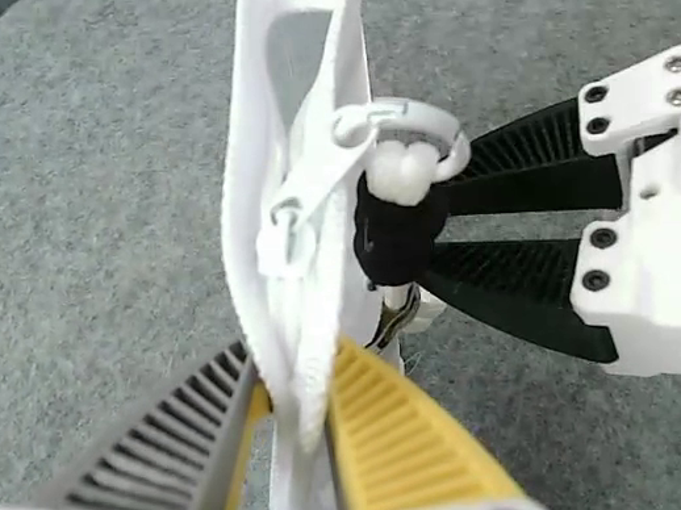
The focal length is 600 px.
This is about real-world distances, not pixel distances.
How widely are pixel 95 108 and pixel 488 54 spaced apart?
0.858 ft

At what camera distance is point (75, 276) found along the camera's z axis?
1.182 ft

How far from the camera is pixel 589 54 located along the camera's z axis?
1.153 ft

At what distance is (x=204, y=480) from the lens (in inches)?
3.35

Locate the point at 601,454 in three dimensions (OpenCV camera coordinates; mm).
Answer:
(119, 91, 282)

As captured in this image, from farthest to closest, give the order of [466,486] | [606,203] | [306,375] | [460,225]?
[460,225], [606,203], [306,375], [466,486]

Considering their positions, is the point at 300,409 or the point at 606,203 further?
the point at 606,203

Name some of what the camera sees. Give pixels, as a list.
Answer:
- pull cord (410, 133)

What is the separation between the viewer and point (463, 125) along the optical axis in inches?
13.79

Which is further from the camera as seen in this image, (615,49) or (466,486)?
(615,49)

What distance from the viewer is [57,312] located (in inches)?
13.96

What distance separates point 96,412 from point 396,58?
0.274 meters

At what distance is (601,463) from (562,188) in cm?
17.0

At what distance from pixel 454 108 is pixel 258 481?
23.4 cm

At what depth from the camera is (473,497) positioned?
3.16 inches

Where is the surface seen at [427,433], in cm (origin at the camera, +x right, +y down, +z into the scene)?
(1.3, 2.7, 9.3)

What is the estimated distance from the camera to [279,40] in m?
0.147

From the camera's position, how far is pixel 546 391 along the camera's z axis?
29.5cm
